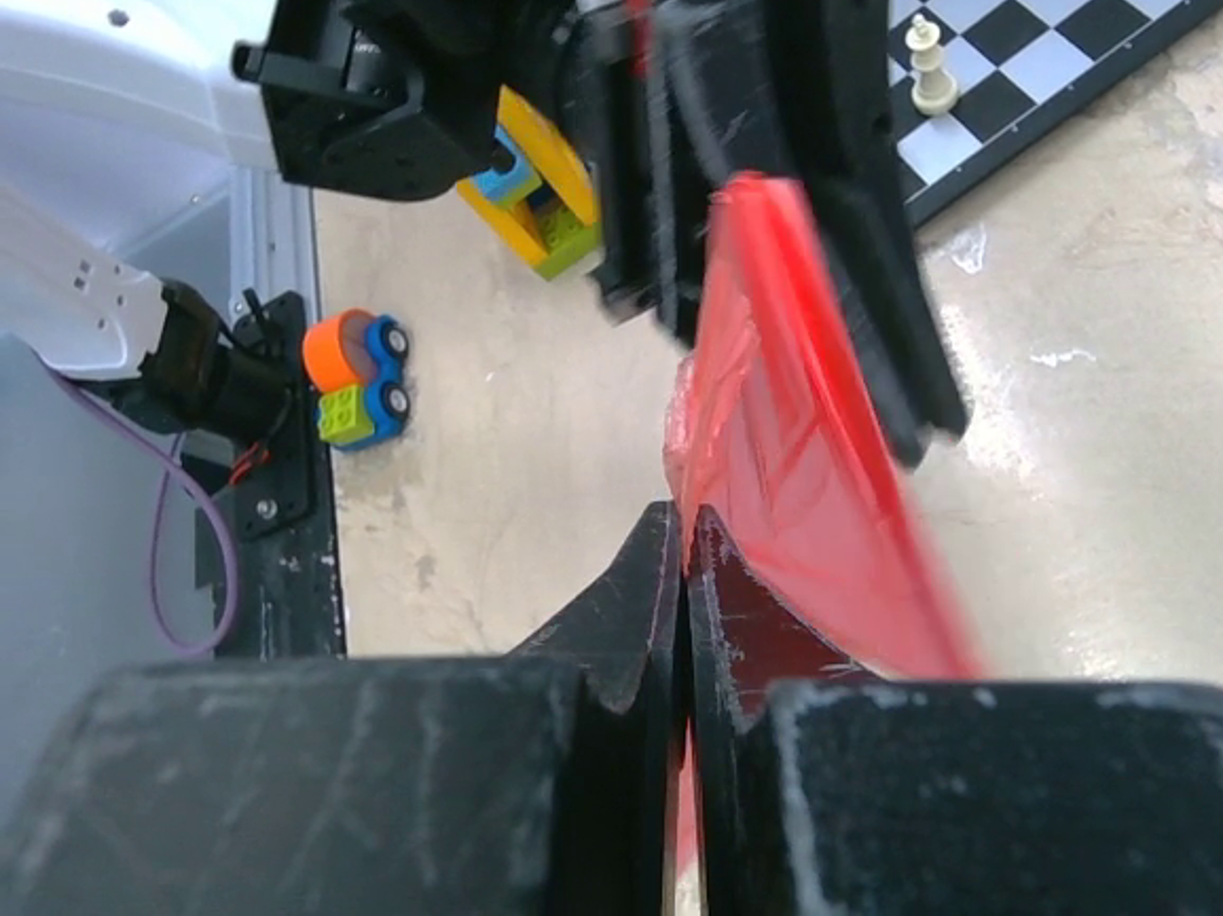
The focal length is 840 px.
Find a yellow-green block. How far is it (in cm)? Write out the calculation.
Location: (345, 424)
Edges: (333, 391), (351, 441)
Apparent span = √((351 - 333)² + (441 - 391)²) = 53 px
Real span ≈ 3.6 cm
Distance = focal length · real span / apparent span = 840 · 3.6 / 53 = 57.1 cm
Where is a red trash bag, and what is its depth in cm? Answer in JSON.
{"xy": [800, 402], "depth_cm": 15.6}
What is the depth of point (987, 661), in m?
0.39
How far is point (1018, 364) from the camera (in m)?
0.43
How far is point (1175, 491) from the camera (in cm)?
37.9
